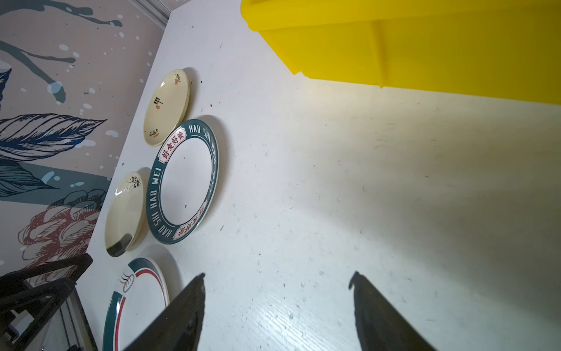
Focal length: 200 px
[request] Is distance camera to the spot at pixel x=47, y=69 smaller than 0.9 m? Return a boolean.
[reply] True
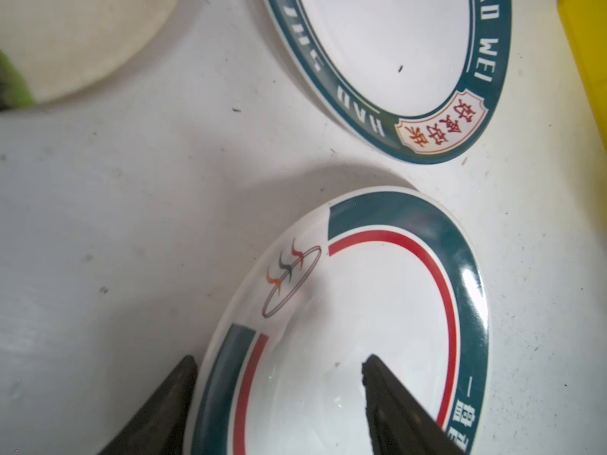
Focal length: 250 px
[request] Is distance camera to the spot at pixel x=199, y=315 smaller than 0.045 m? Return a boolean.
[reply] False
